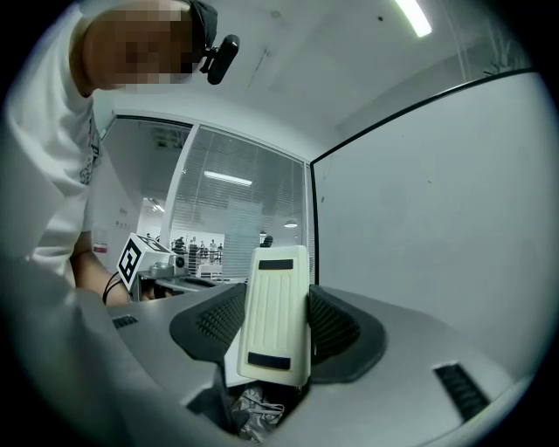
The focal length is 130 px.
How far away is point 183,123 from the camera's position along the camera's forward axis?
88.8 centimetres

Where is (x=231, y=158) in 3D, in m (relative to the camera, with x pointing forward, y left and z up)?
(1.101, 0.443, 0.574)

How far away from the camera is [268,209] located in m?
1.22

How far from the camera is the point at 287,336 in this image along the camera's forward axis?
0.09 meters

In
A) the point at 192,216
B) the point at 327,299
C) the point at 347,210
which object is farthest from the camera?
the point at 192,216

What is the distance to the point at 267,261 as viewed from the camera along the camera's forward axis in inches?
4.67

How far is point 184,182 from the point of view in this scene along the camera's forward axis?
87.3 centimetres

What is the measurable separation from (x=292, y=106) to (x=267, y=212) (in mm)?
1830

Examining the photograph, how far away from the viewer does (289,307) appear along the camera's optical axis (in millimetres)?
100

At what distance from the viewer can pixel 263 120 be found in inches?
54.50

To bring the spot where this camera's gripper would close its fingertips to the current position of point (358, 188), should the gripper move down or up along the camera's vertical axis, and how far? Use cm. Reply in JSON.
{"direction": "up", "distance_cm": 16.6}

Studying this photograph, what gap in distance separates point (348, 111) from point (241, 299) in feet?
10.07

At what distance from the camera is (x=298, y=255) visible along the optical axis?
116 millimetres

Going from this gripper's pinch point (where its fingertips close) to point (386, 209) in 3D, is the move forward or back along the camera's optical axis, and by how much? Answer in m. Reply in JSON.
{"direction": "forward", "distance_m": 0.216}

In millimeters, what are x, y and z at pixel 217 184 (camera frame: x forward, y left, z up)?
(1013, 509, 301)

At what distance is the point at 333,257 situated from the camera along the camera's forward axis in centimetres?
45.1

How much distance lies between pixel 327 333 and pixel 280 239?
1.17 meters

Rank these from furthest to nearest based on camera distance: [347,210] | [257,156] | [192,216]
1. [257,156]
2. [192,216]
3. [347,210]

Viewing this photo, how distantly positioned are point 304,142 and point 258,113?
0.72 m

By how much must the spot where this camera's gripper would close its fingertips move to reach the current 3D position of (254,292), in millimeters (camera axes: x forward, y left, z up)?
(1, 15, -11)

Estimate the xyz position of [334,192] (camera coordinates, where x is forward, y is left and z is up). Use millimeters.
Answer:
(485, -217, 111)

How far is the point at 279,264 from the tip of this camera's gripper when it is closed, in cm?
1.8

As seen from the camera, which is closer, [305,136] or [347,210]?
[347,210]

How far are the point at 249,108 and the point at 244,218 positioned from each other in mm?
1383

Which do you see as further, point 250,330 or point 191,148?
point 191,148

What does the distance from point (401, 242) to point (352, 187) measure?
0.24 metres

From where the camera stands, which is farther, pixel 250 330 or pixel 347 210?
pixel 347 210
